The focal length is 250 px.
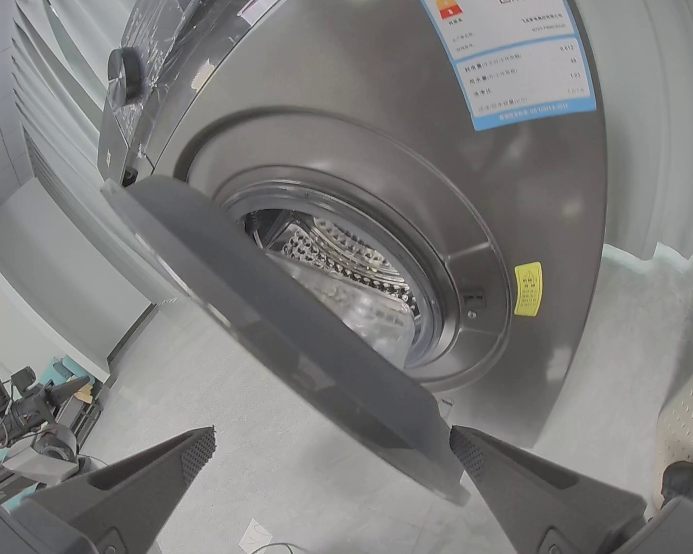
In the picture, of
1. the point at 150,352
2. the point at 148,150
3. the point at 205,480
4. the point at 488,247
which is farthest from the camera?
the point at 150,352

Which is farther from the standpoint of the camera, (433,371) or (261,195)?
(433,371)

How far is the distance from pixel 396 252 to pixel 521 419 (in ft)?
1.102

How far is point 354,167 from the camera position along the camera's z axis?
0.562 ft

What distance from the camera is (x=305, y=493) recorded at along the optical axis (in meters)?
0.523

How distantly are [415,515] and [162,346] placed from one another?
2.312 metres

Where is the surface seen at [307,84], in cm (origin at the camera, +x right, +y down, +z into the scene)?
(-2.1, -11.7, 13.3)

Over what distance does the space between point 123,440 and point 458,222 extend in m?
2.066

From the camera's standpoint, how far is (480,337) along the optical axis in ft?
0.759

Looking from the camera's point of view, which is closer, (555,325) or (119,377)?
(555,325)

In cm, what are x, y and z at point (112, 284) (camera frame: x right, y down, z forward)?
(-281.5, 1.4, 232.7)

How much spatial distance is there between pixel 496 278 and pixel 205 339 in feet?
5.693

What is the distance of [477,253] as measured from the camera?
174mm

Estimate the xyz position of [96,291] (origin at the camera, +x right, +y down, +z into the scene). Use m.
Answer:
(-2.905, 0.096, 2.145)

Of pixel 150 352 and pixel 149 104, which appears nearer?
pixel 149 104

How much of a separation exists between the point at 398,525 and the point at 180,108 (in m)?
0.756

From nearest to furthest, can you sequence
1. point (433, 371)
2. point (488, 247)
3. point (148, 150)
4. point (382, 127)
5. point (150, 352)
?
point (382, 127) → point (488, 247) → point (148, 150) → point (433, 371) → point (150, 352)

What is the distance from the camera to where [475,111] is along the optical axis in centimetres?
11.1

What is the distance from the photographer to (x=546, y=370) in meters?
0.215

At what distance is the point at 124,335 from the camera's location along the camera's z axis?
7.847ft

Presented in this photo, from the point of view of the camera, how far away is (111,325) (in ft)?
7.432

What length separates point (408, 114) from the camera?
0.419 ft

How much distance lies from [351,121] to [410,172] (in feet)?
0.157
